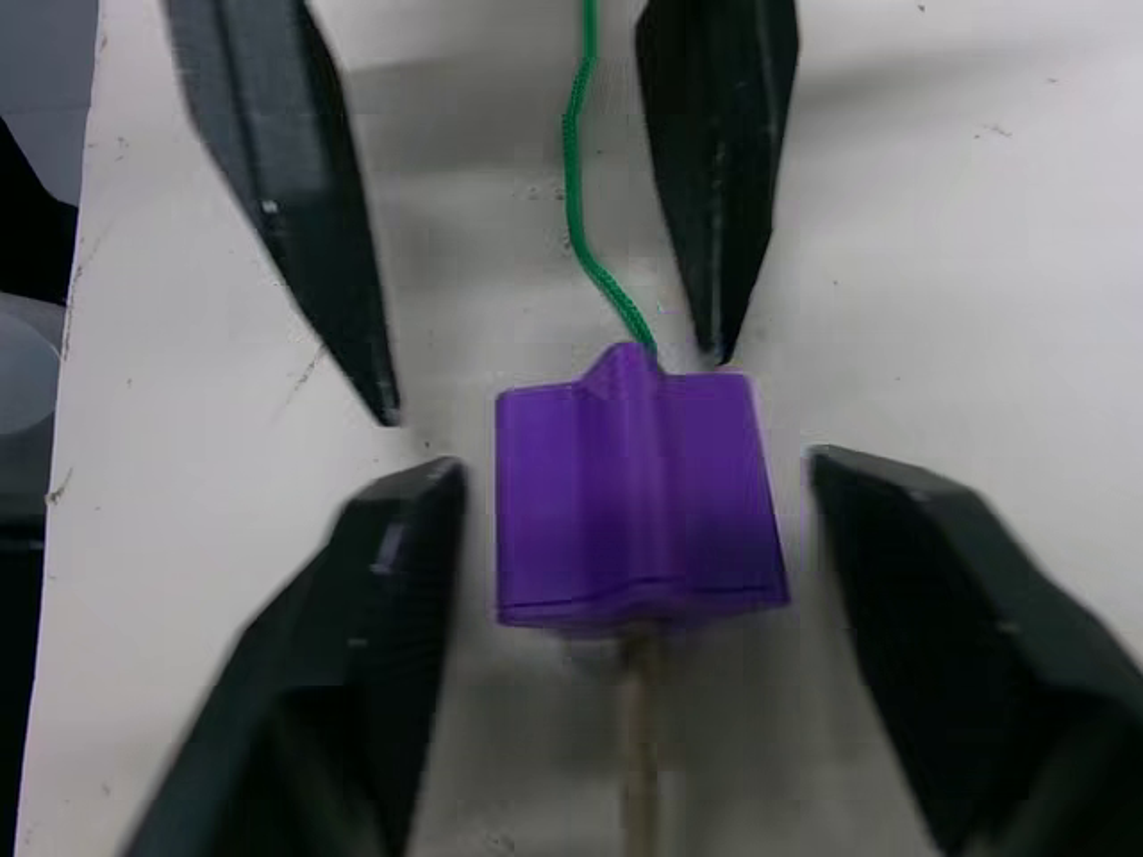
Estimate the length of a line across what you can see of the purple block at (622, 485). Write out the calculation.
Real size ≈ 3.4 cm
Endpoints: (498, 496), (763, 474)
Size in pixels = √((763 - 498)² + (496 - 474)²) = 266 px
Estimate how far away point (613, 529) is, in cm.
8.2
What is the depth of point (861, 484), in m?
0.10
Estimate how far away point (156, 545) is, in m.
0.10
